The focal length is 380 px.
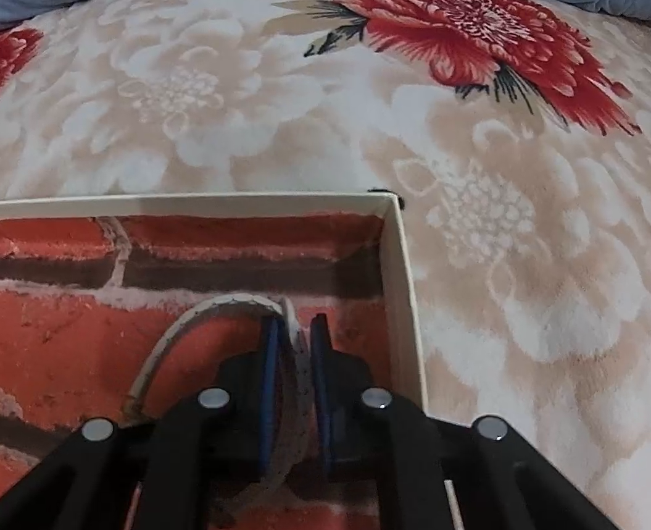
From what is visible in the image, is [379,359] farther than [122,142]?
No

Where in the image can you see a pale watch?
[300, 376]

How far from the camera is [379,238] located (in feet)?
0.513

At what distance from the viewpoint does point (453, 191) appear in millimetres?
178

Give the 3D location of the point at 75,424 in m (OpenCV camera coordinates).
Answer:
(-0.099, 0.069, 0.121)

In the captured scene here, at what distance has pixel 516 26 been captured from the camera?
270 mm

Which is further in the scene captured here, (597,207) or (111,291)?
(597,207)

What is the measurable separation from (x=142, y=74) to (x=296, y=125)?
0.437ft

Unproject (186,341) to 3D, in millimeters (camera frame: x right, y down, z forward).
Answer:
(-54, 31, 141)

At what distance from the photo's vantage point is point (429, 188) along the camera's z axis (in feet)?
0.586

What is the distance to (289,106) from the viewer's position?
200 millimetres

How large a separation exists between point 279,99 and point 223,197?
0.318ft

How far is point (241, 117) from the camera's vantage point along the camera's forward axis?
19.6cm

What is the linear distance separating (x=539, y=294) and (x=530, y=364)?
0.032m

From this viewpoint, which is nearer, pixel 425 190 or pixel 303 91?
pixel 425 190

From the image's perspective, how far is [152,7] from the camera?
0.918 feet

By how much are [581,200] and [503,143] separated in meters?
0.055

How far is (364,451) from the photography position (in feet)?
0.222
